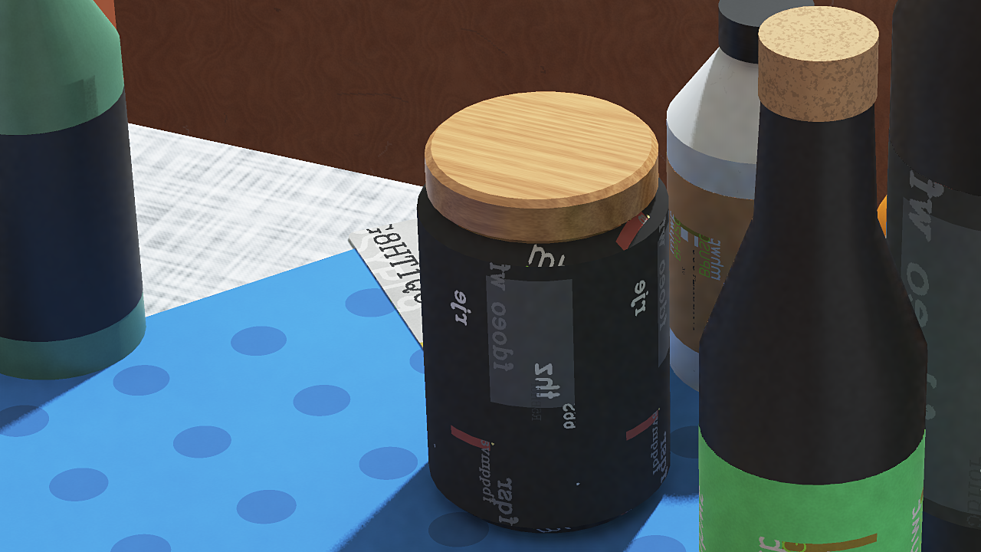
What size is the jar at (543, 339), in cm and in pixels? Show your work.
Physical size ≈ 13.5 cm
Edge pixels: (542, 92), (545, 533)
Size in pixels = √((545 − 542)² + (533 − 92)²) = 441 px
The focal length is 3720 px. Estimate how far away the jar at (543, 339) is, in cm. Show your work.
Distance = focal length × physical size ÷ size in pixels = 3720 × 13.5 ÷ 441 = 113.9 cm
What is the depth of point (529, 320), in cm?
110.1
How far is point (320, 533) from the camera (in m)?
1.152
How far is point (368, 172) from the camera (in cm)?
154.0
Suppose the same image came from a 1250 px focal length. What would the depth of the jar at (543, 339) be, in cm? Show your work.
Distance = focal length × physical size ÷ size in pixels = 1250 × 13.5 ÷ 441 = 38.3 cm
